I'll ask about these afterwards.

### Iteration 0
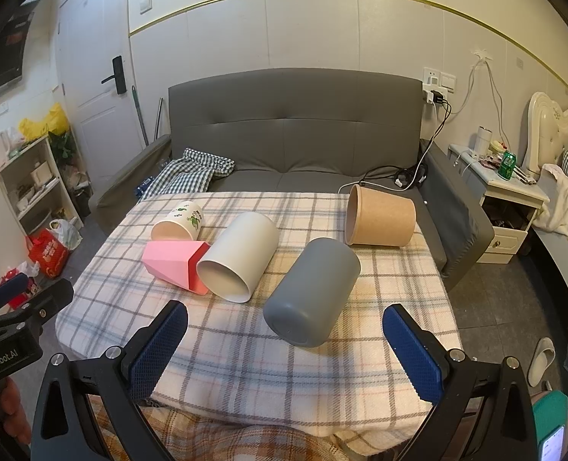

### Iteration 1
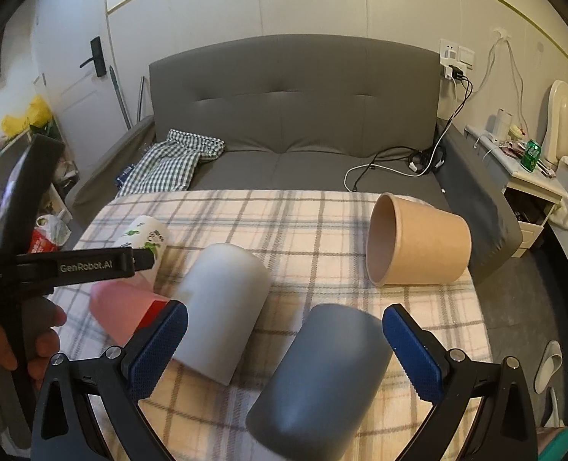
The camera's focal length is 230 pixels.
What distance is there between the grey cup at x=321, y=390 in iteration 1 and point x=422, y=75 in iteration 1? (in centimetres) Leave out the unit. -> 88.5
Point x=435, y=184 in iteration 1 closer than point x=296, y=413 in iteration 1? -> No.
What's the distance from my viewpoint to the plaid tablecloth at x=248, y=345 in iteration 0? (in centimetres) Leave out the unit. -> 22.5
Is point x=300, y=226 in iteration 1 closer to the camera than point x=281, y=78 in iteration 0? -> Yes.
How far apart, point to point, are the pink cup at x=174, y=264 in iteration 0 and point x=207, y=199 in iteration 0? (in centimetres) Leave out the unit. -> 23.5
